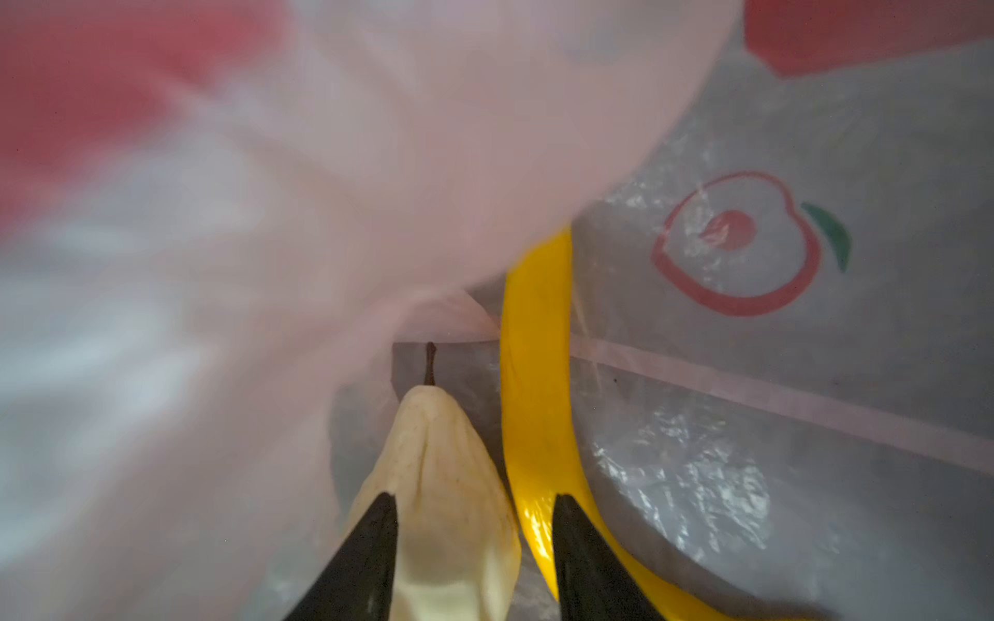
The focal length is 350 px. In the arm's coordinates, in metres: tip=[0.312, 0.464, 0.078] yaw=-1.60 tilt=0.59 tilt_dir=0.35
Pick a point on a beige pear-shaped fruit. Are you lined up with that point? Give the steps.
Beige pear-shaped fruit: at (457, 535)
Going straight down, the gripper lands at: (504, 465)
Error right in the picture ≈ -0.010 m
Error up in the picture ≈ -0.012 m
Picture right, in the arm's axes = (cos(yaw), sin(yaw)) = (cos(-1.60), sin(-1.60)) = (-0.029, -1.000)
Picture up, in the arm's axes = (-sin(yaw), cos(yaw)) = (1.000, -0.029)
Move = error right × picture right + error up × picture up = -0.010 × (-0.029, -1.000) + (-0.012) × (1.000, -0.029) = (-0.012, 0.010) m
Goal = tip + move = (0.312, 0.464) + (-0.012, 0.010) = (0.300, 0.474) m
Length of the move = √((-0.012)² + 0.010²) = 0.016 m
Lined up (within 0.02 m)? 0.016 < 0.02, so yes
